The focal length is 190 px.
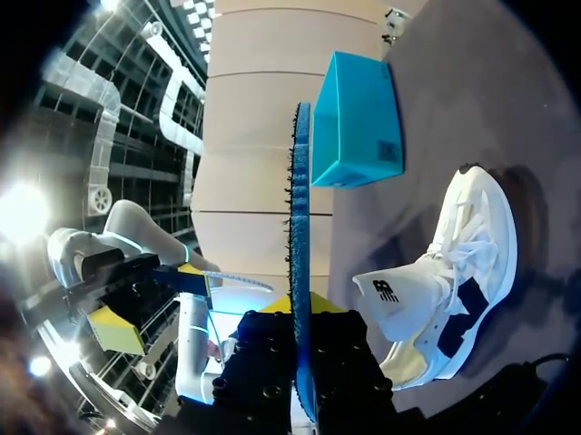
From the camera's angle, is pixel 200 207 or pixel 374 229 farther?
pixel 200 207

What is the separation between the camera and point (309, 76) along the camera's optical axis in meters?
1.48

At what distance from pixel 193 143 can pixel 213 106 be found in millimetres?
5158

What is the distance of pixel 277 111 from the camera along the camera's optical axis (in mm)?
1609

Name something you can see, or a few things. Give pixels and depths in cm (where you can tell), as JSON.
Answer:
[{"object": "insole", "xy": [300, 236]}, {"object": "sneaker", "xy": [453, 272], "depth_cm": 12.7}]

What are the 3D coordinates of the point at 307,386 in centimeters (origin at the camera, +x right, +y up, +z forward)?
(0.2, -8.6, 7.3)

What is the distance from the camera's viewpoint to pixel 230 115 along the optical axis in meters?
1.57

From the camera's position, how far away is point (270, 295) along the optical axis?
2.02m

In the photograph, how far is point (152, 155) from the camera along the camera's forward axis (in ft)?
13.34

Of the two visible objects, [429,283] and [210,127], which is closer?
[429,283]

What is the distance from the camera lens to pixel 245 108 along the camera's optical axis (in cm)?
155.9

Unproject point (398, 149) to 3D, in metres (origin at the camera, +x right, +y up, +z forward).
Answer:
(0.194, 0.150, 0.333)

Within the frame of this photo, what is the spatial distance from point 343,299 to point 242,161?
1523 mm

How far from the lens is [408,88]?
0.903 feet

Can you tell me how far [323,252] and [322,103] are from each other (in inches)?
56.28

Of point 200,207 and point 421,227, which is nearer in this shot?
point 421,227

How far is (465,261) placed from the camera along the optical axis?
125 millimetres

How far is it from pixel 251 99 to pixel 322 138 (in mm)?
1359
